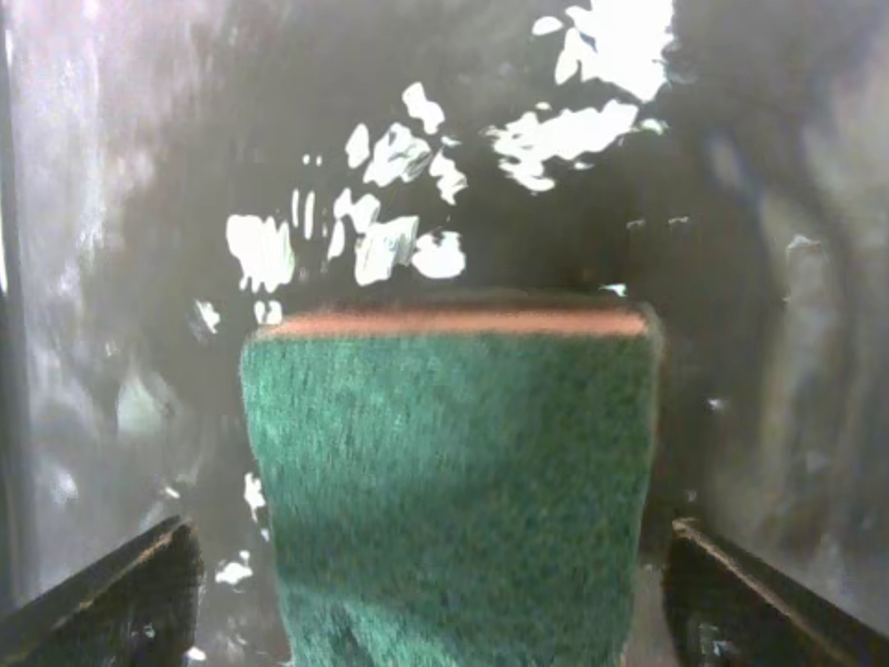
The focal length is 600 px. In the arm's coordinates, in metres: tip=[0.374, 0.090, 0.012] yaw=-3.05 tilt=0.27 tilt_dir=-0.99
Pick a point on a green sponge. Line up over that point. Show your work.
Green sponge: pixel (454, 425)
Spot straight below the gripper: (428, 551)
Error right in the picture ~ 0.005 m
Error up in the picture ~ 0.027 m
Picture right, in the arm's axes = (cos(yaw), sin(yaw)) = (cos(-3.05), sin(-3.05)) = (-0.996, -0.091)
Picture up, in the arm's axes = (-sin(yaw), cos(yaw)) = (0.091, -0.996)
Move = error right * picture right + error up * picture up = 0.005 * (-0.996, -0.091) + 0.027 * (0.091, -0.996) = (-0.003, -0.027) m
Target = tip + move = (0.374, 0.090) + (-0.003, -0.027) = (0.371, 0.063) m
Length of the move = sqrt((-0.003)**2 + (-0.027)**2) = 0.027 m
Lined up already (within 0.02 m)? 0.027 >= 0.02, so no
